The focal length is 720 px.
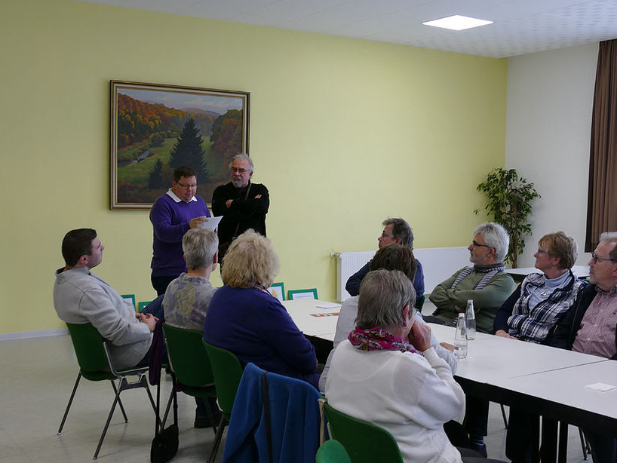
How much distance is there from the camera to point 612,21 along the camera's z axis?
777 cm

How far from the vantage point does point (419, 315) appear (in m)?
3.06

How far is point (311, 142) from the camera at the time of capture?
8.52 m

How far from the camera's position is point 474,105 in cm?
988

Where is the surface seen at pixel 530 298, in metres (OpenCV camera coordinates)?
(1.27, 0.39, 4.11)

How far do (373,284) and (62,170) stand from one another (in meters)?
5.45

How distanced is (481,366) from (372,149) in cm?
617

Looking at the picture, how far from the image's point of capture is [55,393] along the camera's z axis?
202 inches

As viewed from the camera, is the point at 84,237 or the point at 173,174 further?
the point at 173,174

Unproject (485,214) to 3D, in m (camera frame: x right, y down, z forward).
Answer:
(2.49, -0.24, 10.11)

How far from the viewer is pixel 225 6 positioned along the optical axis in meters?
7.19

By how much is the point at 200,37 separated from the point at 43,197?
7.70 ft

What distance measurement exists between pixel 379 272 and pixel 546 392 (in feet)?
2.67

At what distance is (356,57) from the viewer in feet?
28.8

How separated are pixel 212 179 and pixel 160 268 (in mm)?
2478

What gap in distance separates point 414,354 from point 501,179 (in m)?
8.06

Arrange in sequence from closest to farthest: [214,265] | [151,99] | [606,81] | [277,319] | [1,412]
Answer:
[277,319] → [214,265] → [1,412] → [151,99] → [606,81]

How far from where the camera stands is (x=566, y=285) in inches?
158

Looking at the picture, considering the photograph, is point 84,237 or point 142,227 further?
point 142,227

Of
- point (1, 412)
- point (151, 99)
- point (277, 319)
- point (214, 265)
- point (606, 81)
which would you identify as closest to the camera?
point (277, 319)

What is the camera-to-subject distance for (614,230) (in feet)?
28.0

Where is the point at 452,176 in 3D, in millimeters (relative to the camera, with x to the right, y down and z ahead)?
(1952, -743, 9779)

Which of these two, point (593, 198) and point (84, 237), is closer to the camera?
point (84, 237)
